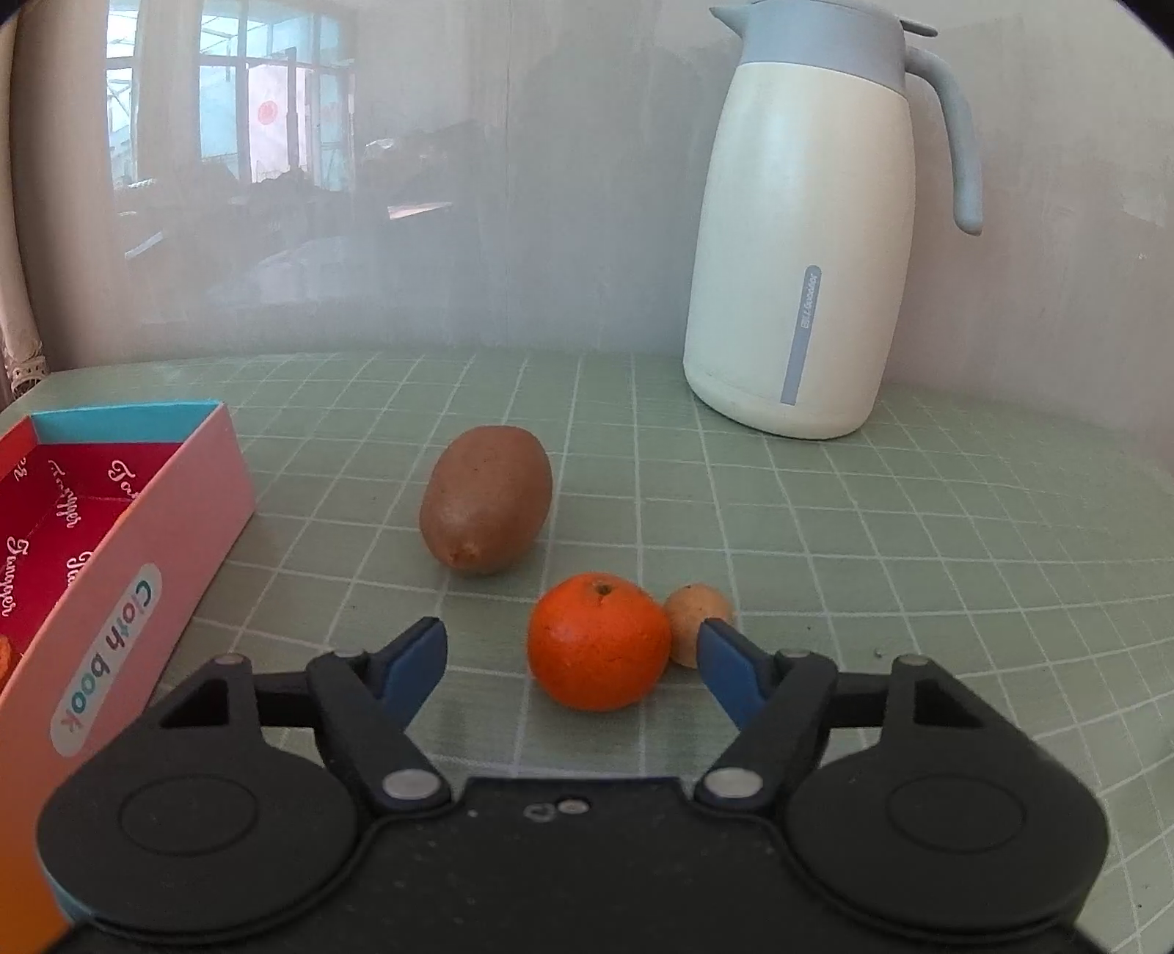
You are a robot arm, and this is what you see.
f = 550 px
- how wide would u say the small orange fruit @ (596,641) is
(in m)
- Approx. 0.039 m.
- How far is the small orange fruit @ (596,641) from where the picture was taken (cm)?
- Approx. 13.8 cm.
